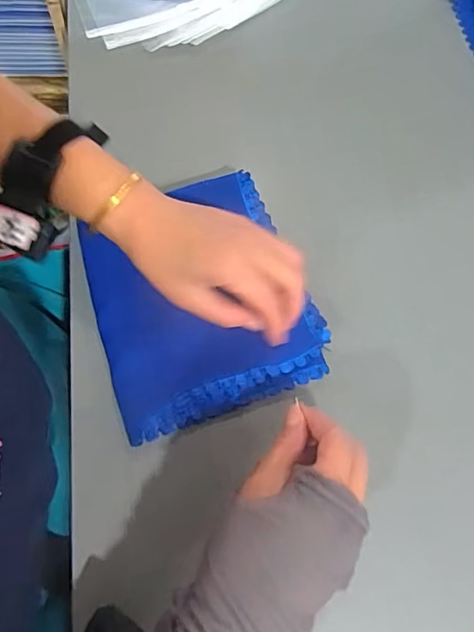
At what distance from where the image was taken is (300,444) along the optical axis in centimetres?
36.7

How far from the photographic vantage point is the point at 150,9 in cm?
51.2

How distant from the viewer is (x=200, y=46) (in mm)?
507

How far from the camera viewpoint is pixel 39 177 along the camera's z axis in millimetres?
331

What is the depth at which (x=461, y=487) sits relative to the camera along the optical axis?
0.511m

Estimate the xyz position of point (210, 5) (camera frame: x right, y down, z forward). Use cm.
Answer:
(-3.3, -36.8, 50.2)

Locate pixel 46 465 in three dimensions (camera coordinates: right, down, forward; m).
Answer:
(-0.130, 0.087, 0.369)

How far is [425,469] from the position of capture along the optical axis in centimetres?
51.6

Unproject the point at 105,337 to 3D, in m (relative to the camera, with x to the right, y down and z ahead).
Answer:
(-0.106, 0.005, 0.407)

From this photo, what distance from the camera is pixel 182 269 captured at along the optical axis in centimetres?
34.5

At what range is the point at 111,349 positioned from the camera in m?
0.408

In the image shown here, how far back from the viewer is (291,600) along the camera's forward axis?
12.83 inches
